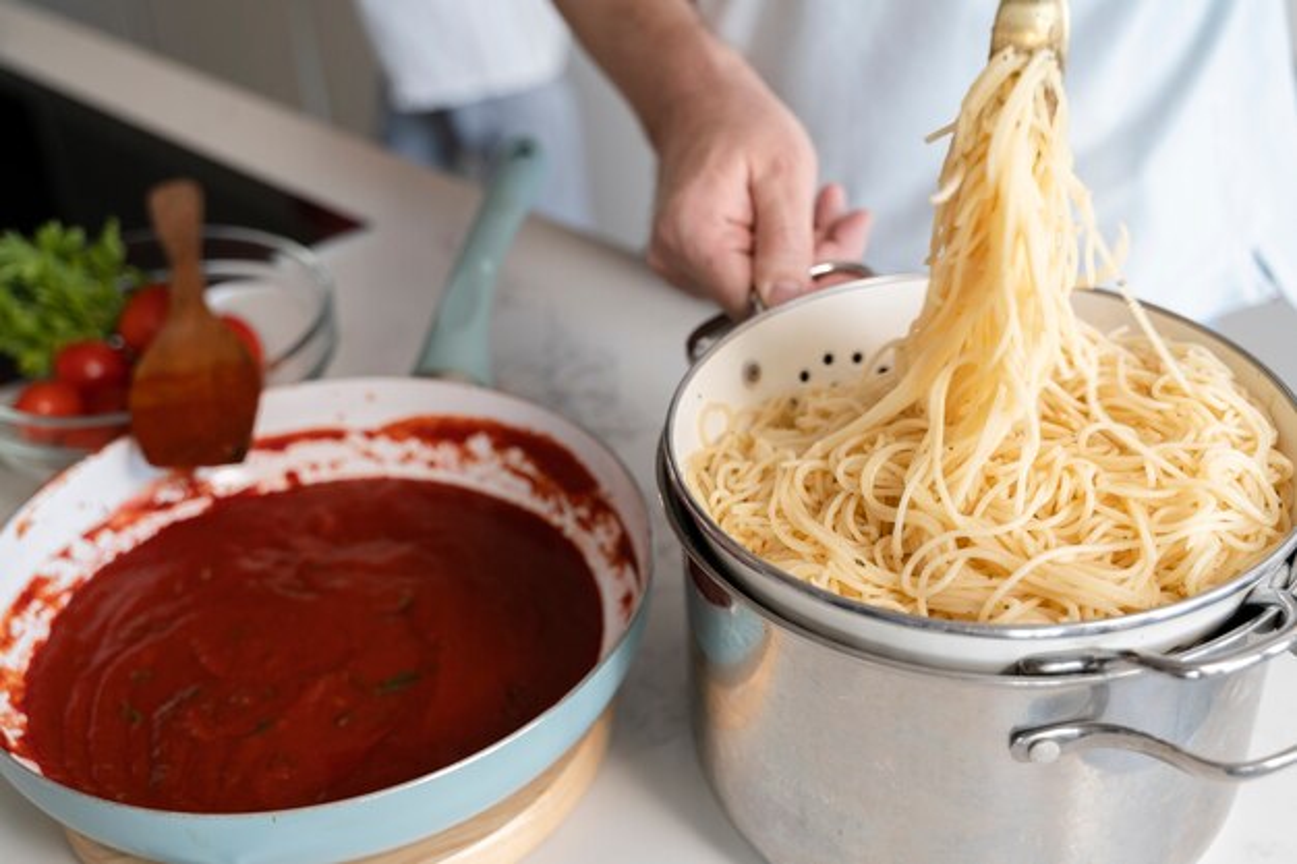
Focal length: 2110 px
distance camera to the wooden spoon: 104.5 centimetres
the spot at pixel <881, 469> depth: 85.2 centimetres
line length the wooden spoon seen at <191, 355> to the spot at pixel <158, 632>: 17.4 centimetres
measured distance the pot handle seen at <481, 268> to the spot at pixel <1115, 187>: 35.6 centimetres
depth at the pot handle seen at <481, 268>: 110.8 centimetres
the spot at pixel <158, 632> range from camera: 92.5 centimetres
